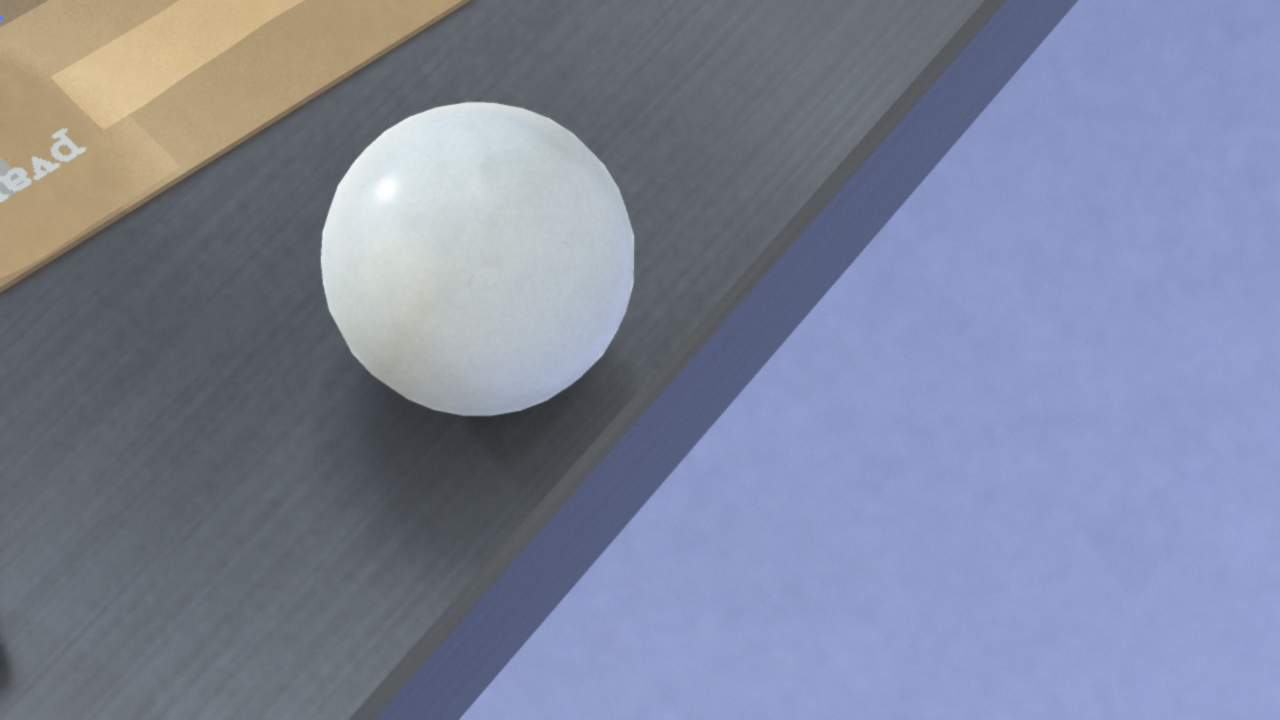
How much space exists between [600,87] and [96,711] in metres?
0.127

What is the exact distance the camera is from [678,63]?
49.3cm

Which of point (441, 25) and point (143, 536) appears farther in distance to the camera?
point (441, 25)

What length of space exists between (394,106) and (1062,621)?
86.3cm

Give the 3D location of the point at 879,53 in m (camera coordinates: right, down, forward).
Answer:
(0.037, -0.047, 0.495)

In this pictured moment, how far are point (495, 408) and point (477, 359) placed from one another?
0.012 metres

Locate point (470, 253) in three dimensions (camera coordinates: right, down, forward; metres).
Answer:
(-0.022, -0.014, 0.422)

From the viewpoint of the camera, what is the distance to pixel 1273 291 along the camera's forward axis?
4.637 ft

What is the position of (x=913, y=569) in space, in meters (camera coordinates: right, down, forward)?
(0.112, 0.086, 1.325)

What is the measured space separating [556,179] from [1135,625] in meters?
0.918

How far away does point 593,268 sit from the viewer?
42.9cm

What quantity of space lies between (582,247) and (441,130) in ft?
0.081

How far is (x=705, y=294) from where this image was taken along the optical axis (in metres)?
0.468

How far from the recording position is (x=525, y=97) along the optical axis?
489 mm

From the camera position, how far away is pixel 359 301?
429 mm

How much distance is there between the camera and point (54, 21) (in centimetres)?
49.4

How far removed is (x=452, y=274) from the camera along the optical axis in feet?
1.385

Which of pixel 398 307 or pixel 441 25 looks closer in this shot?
pixel 398 307

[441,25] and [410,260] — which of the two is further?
[441,25]

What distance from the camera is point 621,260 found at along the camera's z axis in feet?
1.426
